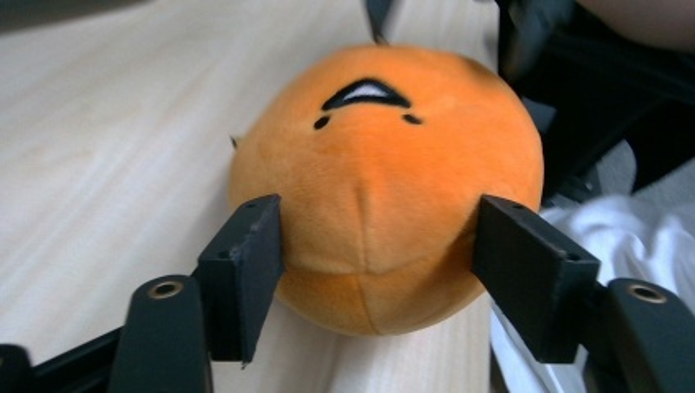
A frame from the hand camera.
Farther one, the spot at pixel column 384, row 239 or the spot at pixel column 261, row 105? The spot at pixel column 261, row 105
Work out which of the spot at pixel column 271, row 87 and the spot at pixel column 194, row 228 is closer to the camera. The spot at pixel column 194, row 228
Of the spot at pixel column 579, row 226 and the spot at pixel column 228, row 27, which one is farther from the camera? The spot at pixel column 579, row 226
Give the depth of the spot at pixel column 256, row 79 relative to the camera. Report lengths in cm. 25.6 cm
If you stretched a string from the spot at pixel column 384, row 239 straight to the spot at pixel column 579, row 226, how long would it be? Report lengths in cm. 31.0 cm
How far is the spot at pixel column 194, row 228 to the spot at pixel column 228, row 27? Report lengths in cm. 18.2 cm
